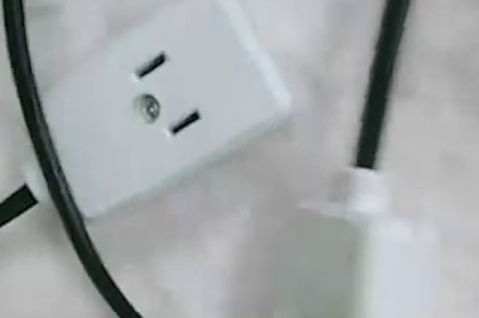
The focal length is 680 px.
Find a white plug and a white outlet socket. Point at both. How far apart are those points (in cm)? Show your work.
White plug: pixel (359, 300), depth ≈ 13.2 cm
White outlet socket: pixel (164, 106), depth ≈ 11.4 cm
Difference in the image plane ≈ 5.0 cm
Depth difference = 13.2 − 11.4 = 1.8 cm
Total distance = √(difference in the image plane² + depth difference²) = √(5.0² + 1.8²) = 5.3 cm
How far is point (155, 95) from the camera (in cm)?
11.4
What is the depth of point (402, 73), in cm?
12.0
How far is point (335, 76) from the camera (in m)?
0.12
